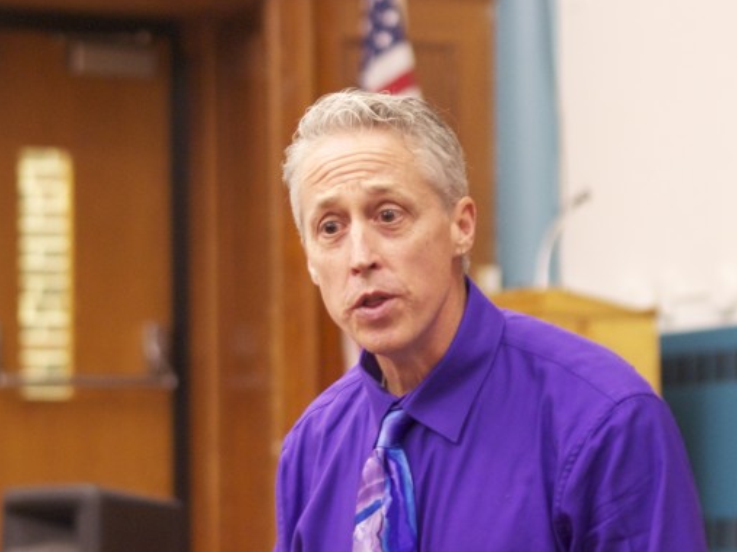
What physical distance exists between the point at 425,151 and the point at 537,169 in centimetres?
595

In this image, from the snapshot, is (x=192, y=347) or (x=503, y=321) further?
(x=192, y=347)

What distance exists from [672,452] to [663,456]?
0.03m

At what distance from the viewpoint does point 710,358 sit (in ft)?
25.1

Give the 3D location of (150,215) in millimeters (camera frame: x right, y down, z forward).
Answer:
(-805, -223, 11483)

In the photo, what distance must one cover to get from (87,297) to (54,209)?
346mm

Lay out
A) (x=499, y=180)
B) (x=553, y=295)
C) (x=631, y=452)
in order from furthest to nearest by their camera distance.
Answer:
(x=499, y=180), (x=553, y=295), (x=631, y=452)

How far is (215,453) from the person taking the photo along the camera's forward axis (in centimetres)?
1116

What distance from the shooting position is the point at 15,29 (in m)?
11.1

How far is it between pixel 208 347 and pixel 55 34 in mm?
1276

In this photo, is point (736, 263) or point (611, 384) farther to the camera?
point (736, 263)

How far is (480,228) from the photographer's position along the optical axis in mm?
10337

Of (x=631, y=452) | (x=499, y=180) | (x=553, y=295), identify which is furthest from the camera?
(x=499, y=180)

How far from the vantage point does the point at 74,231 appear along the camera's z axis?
11.3m

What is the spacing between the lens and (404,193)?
3732 millimetres

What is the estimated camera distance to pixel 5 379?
36.1ft

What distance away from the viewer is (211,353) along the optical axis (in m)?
11.4

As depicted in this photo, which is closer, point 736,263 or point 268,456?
point 736,263

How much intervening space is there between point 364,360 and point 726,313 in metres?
4.29

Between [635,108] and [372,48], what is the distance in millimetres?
811

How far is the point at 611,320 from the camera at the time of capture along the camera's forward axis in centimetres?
781

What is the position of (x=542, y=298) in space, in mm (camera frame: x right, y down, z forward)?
(433, 56, 7724)

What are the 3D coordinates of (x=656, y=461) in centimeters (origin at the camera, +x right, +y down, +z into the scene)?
(32, 20, 341)
